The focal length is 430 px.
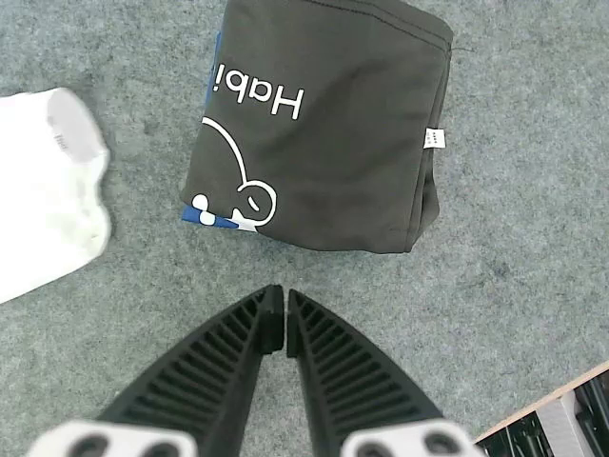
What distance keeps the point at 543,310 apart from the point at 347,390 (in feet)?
0.962

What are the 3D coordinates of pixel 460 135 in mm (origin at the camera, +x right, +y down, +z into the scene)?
(112, -71, 329)

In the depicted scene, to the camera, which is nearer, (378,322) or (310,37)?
(310,37)

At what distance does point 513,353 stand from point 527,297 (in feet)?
0.143

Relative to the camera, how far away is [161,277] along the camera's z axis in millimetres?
279

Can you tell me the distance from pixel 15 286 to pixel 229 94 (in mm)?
176

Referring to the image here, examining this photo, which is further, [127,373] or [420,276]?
[420,276]

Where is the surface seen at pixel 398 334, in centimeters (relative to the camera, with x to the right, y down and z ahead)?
(6.0, 7.6, 30.8)

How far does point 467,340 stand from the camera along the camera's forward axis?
0.317m

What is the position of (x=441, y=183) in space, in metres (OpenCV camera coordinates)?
(0.096, -0.034, 0.323)

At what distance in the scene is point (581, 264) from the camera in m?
0.339

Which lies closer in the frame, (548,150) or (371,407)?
(371,407)

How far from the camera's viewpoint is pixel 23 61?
0.898 feet

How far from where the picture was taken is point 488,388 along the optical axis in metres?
0.317

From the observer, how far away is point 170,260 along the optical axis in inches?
11.08

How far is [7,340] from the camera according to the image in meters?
0.261

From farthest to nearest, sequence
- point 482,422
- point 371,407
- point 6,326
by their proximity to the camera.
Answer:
point 482,422 → point 6,326 → point 371,407

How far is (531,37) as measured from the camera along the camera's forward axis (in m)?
0.346

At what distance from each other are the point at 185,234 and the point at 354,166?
0.120 metres

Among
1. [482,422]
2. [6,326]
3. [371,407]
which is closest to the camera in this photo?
[371,407]

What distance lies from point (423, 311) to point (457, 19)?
0.226m

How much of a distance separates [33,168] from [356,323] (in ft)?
0.764

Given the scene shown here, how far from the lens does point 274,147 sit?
264 millimetres
